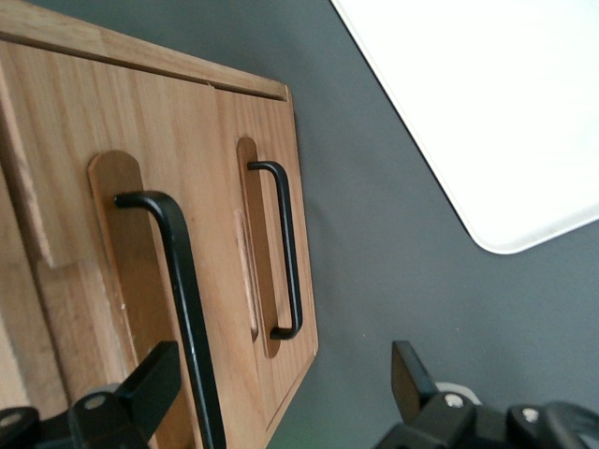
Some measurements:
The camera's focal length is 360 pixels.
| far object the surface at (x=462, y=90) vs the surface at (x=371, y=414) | surface at (x=371, y=414) |
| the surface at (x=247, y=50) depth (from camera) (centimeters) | 42.3 |
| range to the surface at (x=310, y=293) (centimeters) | 46.4 |
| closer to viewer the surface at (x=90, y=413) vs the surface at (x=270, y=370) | surface at (x=90, y=413) |
